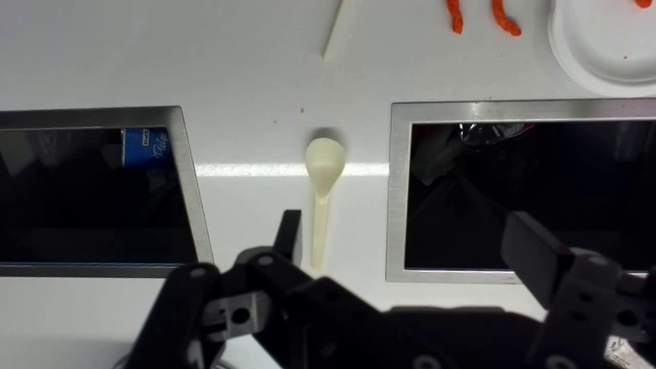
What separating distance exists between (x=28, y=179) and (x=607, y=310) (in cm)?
58.5

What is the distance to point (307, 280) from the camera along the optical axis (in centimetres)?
10.2

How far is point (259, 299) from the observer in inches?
4.41

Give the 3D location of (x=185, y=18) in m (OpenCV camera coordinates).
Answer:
(-0.115, -0.132, 0.297)

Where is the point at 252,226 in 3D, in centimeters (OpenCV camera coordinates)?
(-7.8, 4.0, 37.4)

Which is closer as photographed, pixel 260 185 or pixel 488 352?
pixel 488 352

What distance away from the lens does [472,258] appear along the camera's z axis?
0.38 meters

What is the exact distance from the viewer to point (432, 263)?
378 millimetres

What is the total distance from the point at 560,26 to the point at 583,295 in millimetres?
246

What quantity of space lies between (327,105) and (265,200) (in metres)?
0.11

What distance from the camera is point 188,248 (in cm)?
42.2

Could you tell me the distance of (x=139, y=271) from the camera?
0.41 meters

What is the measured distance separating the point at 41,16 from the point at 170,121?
0.411 ft

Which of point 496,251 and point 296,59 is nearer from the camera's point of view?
point 296,59

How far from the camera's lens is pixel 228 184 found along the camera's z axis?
1.171ft

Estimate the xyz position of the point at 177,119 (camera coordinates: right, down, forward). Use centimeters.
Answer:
(-13.6, -5.9, 33.4)

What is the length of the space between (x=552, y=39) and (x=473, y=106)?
7.0 centimetres

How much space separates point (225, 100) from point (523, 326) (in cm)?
29.0

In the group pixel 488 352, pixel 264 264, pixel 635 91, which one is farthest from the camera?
pixel 635 91

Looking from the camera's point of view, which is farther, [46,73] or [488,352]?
[46,73]

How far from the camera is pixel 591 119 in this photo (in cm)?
30.6

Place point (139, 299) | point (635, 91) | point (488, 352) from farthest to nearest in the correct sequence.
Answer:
point (139, 299), point (635, 91), point (488, 352)

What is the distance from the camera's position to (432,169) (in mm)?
669
